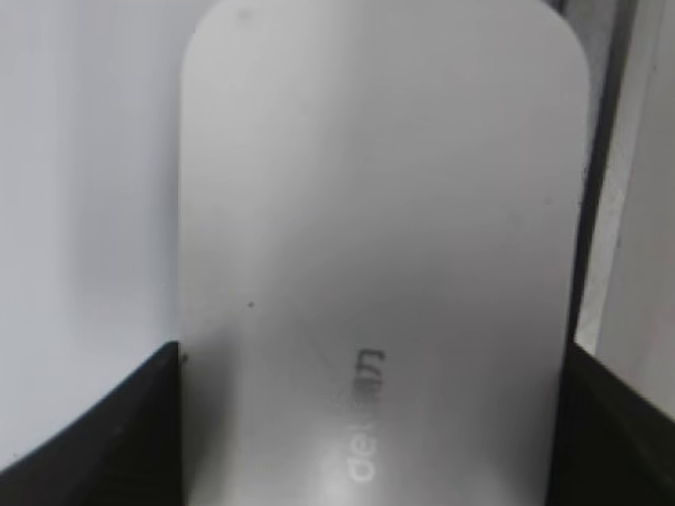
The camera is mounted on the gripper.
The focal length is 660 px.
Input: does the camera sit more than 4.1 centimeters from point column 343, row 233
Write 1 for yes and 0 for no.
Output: 1
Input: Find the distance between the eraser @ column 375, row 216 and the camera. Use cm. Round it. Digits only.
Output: 10
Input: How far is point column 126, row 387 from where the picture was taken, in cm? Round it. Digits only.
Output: 10
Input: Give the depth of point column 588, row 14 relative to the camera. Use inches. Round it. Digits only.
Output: 5
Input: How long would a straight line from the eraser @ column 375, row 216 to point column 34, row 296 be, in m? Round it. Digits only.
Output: 0.09
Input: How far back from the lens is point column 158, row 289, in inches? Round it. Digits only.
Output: 6
